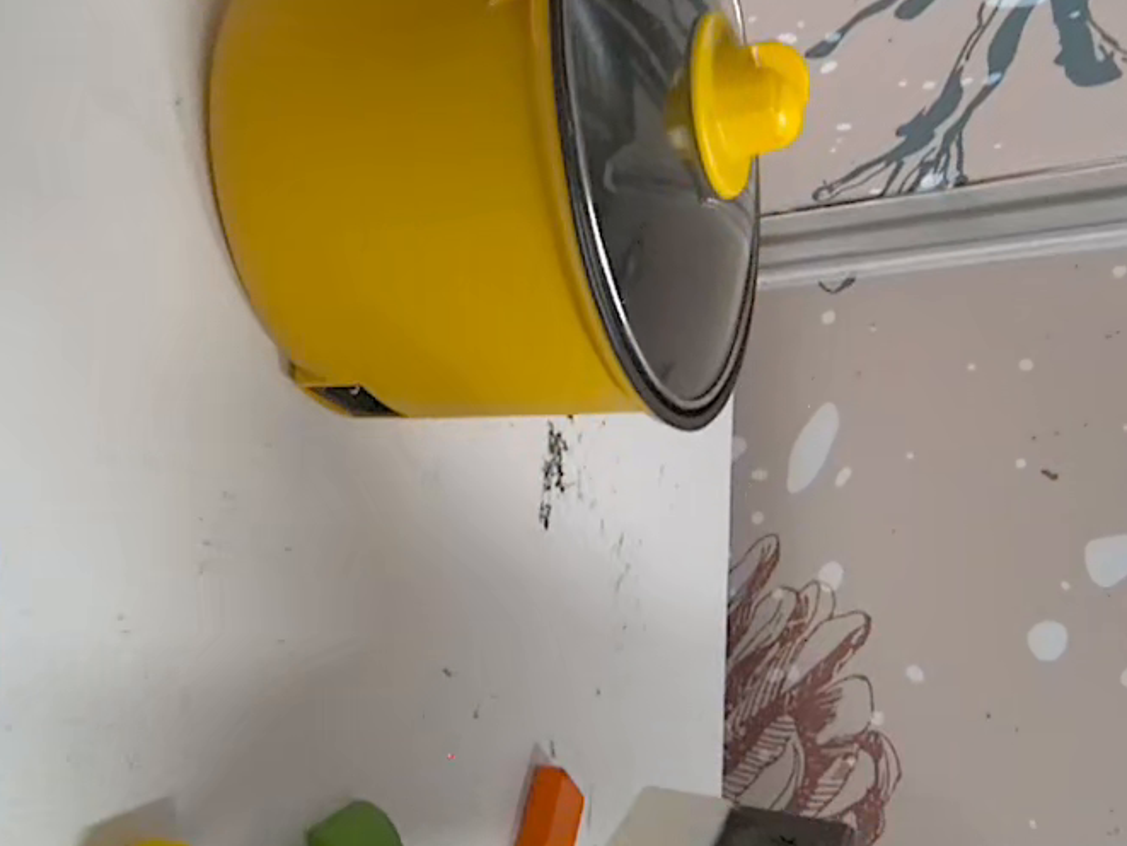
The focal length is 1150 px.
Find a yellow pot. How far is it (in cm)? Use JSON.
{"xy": [497, 108], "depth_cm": 28.0}
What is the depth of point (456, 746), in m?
0.461
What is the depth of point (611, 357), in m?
0.302
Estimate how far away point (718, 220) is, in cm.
35.1
